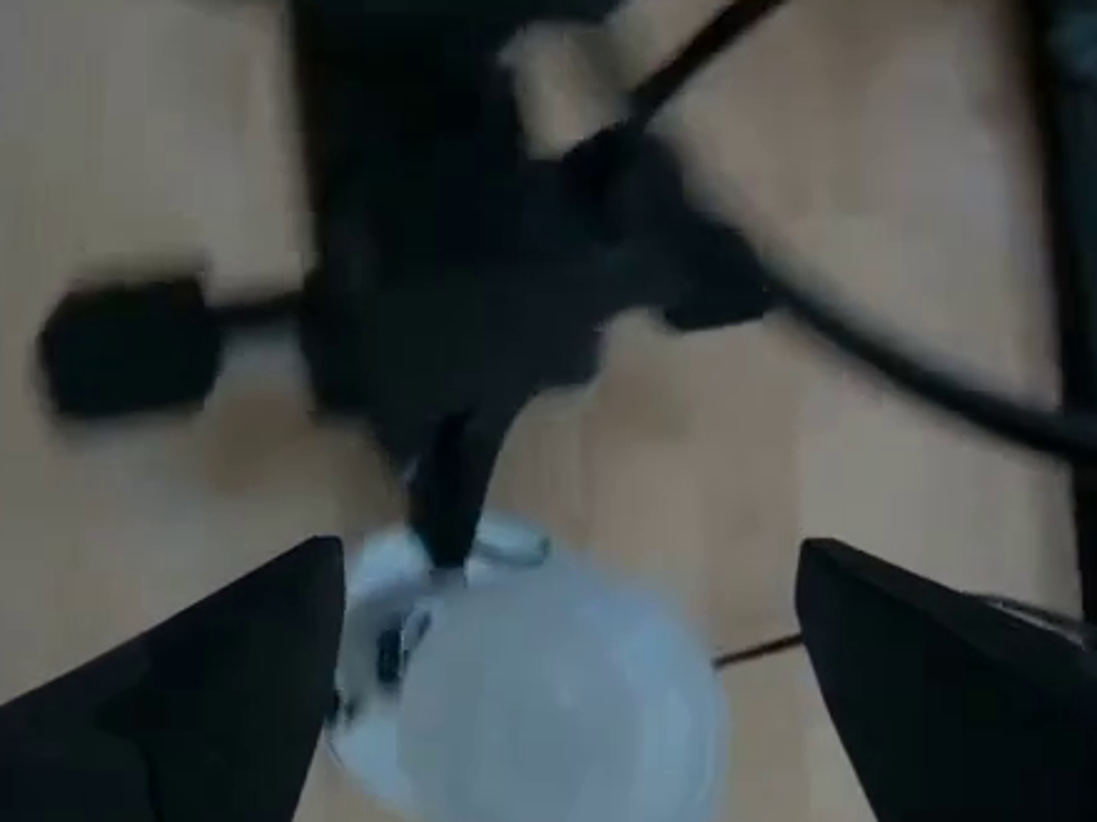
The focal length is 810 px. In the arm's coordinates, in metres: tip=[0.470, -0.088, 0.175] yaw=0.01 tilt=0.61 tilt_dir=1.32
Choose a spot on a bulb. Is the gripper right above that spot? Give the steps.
Bulb: at (544, 716)
Where the gripper would land: (515, 574)
Gap right in the picture ≈ 0.003 m
Gap up in the picture ≈ -0.024 m
Picture right, in the arm's axes = (cos(yaw), sin(yaw)) = (cos(0.01), sin(0.01)) = (1.000, 0.010)
Picture up, in the arm's axes = (-sin(yaw), cos(yaw)) = (-0.010, 1.000)
Move = gap right × picture right + gap up × picture up = 0.003 × (1.000, 0.010) + (-0.024) × (-0.010, 1.000) = (0.003, -0.024) m
New position = tip + move = (0.470, -0.088) + (0.003, -0.024) = (0.473, -0.112) m
Length of the move = √(0.003² + (-0.024)²) = 0.024 m
Lined up (within 0.02 m)? 0.024 ≥ 0.02, so no
